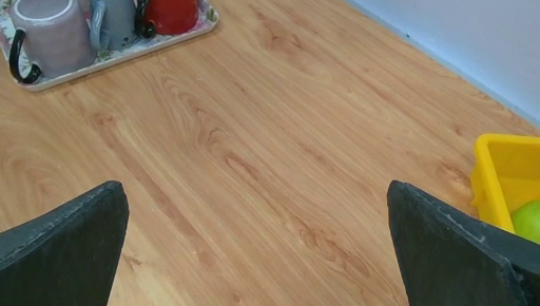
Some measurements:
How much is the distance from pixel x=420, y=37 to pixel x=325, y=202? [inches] approx. 13.5 inches
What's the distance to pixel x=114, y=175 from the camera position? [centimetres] approx. 51.2 centimetres
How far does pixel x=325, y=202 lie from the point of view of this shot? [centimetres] approx. 50.8 centimetres
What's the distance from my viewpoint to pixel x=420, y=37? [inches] approx. 27.3 inches
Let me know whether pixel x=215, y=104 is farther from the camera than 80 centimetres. no
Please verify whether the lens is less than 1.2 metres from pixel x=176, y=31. yes
